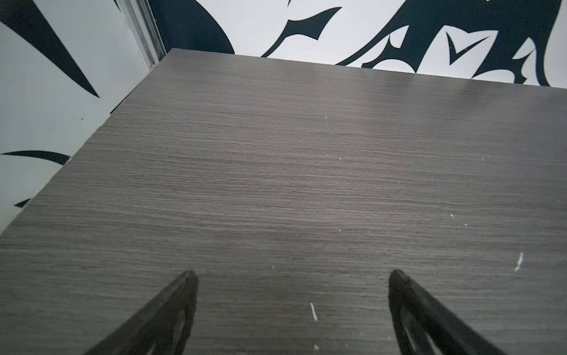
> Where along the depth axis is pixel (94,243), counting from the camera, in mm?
156 mm.
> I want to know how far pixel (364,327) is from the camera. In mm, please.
135 mm.
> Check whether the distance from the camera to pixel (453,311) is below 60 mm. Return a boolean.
False
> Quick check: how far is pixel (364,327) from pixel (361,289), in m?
0.022 m.
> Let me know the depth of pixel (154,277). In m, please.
0.144 m.
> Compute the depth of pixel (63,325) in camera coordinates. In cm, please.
12.5 cm.
